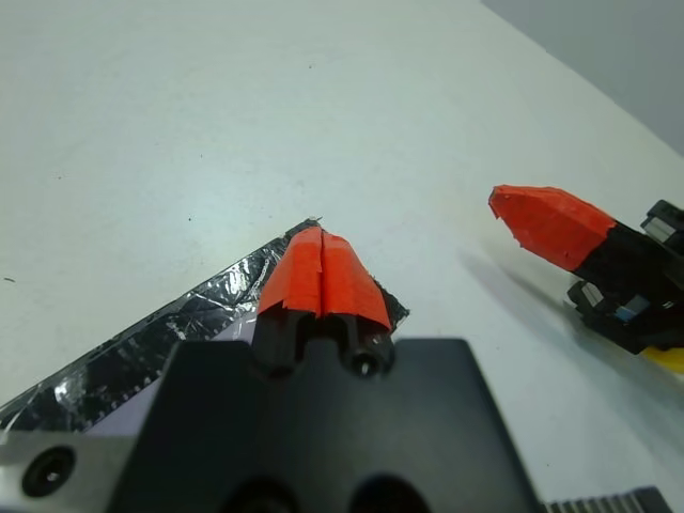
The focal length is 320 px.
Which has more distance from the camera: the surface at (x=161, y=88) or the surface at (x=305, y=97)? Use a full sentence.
Between the surface at (x=305, y=97) and the surface at (x=161, y=88), the object deeper in the scene is the surface at (x=305, y=97).
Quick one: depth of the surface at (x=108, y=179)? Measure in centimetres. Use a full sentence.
Seen from the camera, the surface at (x=108, y=179) lies at a depth of 13.4cm.
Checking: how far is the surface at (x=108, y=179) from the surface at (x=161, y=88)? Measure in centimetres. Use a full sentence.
The direct distance between the surface at (x=108, y=179) and the surface at (x=161, y=88) works out to 7.0cm.
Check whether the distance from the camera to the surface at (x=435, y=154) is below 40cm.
Yes
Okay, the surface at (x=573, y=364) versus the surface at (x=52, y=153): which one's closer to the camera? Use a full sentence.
Between the surface at (x=573, y=364) and the surface at (x=52, y=153), the one more in the foreground is the surface at (x=52, y=153).
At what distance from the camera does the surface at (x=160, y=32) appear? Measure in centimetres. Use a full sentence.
The surface at (x=160, y=32) sits 19.4cm from the camera.
